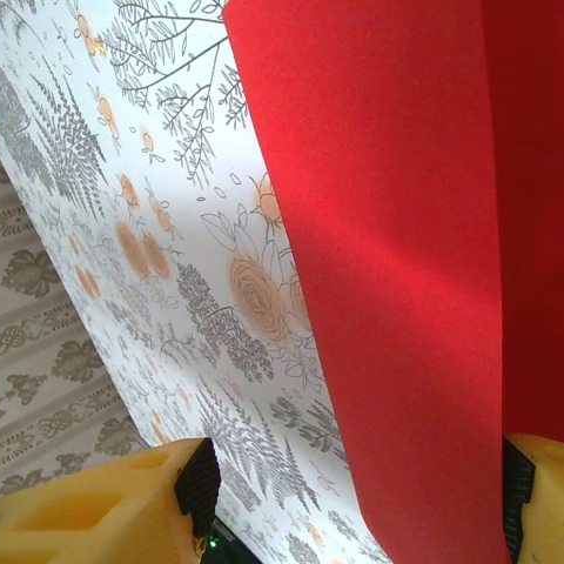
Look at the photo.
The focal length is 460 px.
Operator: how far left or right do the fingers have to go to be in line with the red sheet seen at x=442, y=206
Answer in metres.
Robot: 0.016 metres to the right to line up with the red sheet seen at x=442, y=206.
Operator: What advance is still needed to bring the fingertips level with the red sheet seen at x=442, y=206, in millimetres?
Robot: 14 millimetres more.
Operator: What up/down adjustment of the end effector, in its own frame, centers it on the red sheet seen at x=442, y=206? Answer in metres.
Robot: The up/down move of the end effector in its own frame that lines it up with the red sheet seen at x=442, y=206 is 0.048 metres up.
